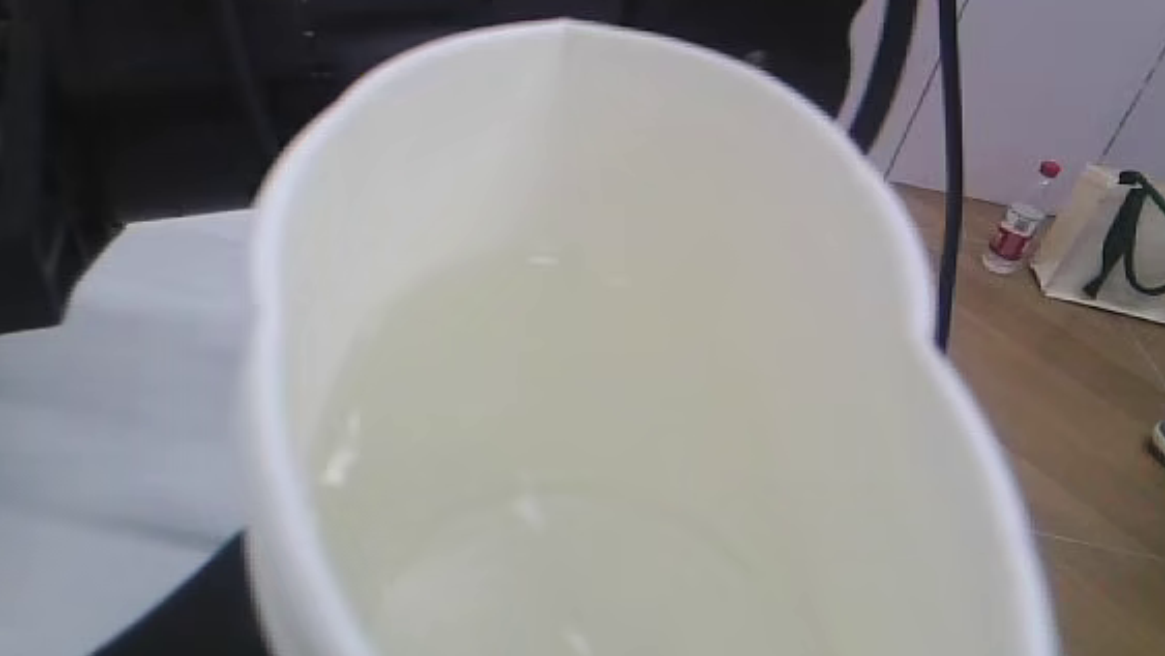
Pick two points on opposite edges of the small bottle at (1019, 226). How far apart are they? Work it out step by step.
True span ≈ 24.0 cm
Opposite edges: (997, 271), (1053, 160)
Span in the image = sqrt((1053 - 997)^2 + (271 - 160)^2) = 124 px
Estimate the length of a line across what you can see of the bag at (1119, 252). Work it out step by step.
True span ≈ 27.9 cm
Opposite edges: (1106, 310), (1138, 175)
Span in the image = sqrt((1138 - 1106)^2 + (310 - 175)^2) = 139 px
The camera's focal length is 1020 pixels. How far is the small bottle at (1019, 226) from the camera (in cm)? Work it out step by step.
Depth = focal length * true span / span in the image = 1020 * 24.0 / 124 = 197.4 cm
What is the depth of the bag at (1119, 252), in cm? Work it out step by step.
Depth = focal length * true span / span in the image = 1020 * 27.9 / 139 = 204.7 cm
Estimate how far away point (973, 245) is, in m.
2.11
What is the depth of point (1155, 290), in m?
2.00
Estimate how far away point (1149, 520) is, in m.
1.51
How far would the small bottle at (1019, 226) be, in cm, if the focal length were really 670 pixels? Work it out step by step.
Depth = focal length * true span / span in the image = 670 * 24.0 / 124 = 129.7 cm
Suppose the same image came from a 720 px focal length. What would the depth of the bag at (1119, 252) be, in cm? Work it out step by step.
Depth = focal length * true span / span in the image = 720 * 27.9 / 139 = 144.5 cm
